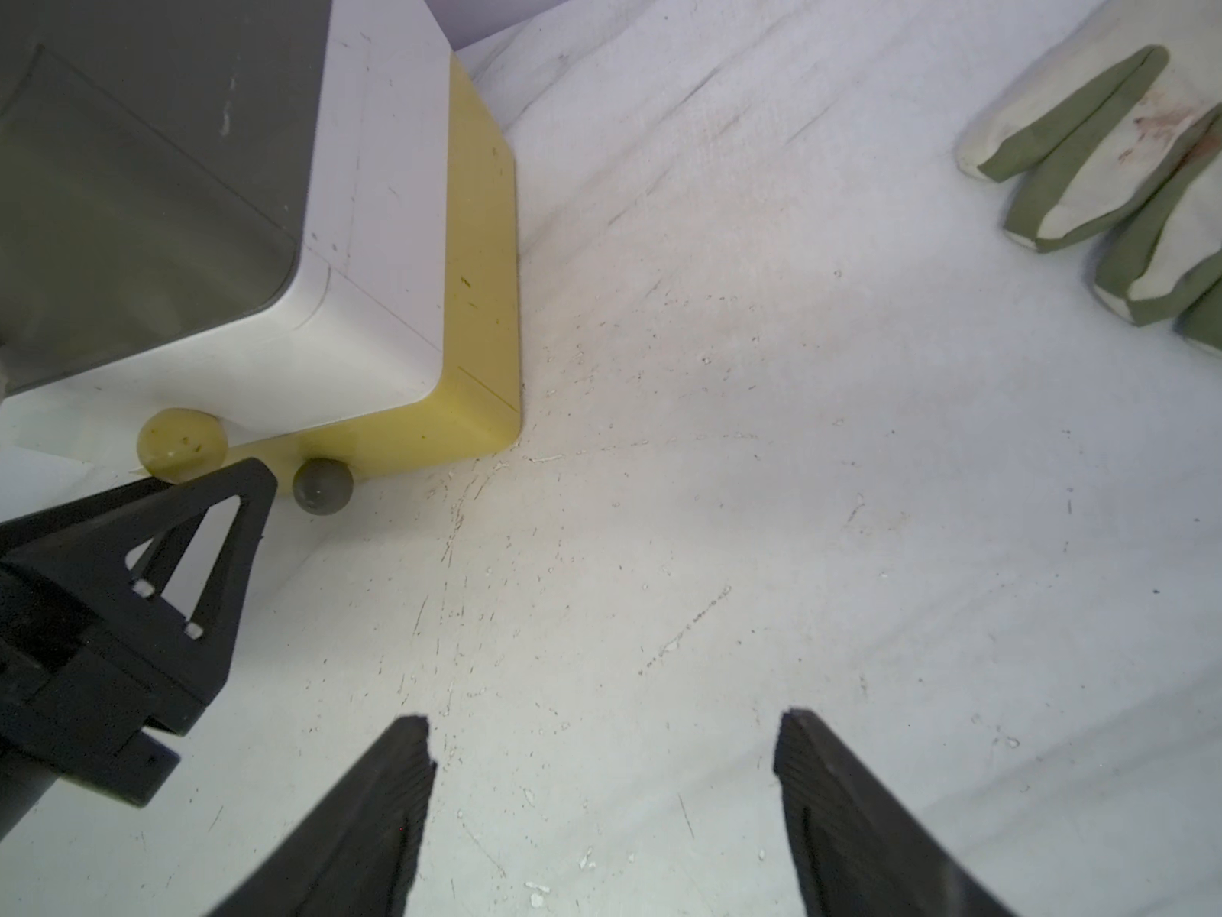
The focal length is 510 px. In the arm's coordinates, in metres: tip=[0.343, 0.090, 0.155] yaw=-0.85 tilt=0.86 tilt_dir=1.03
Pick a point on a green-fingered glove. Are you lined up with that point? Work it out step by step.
Green-fingered glove: pixel (1169, 125)
Where the gripper would land if lowered straight down: (710, 687)
Offset right in the image ≈ 0.202 m
Offset up in the image ≈ 0.204 m
Image right, in the arm's axes = (cos(yaw), sin(yaw)) = (cos(-0.85), sin(-0.85)) = (0.660, -0.751)
Image up, in the arm's axes = (-sin(yaw), cos(yaw)) = (0.751, 0.660)
Move = offset right × image right + offset up × image up = 0.202 × (0.660, -0.751) + 0.204 × (0.751, 0.660) = (0.287, -0.017) m
New position = tip + move = (0.343, 0.090) + (0.287, -0.017) = (0.630, 0.073) m
Distance to move = √(0.287² + (-0.017)²) = 0.288 m
Lined up (within 0.02 m)? 0.288 ≥ 0.02, so no
